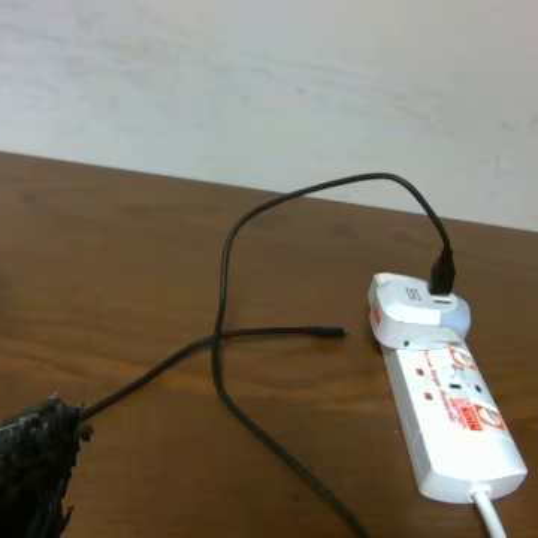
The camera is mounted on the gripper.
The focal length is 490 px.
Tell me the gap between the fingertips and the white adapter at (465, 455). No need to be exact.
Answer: About 0.22m.
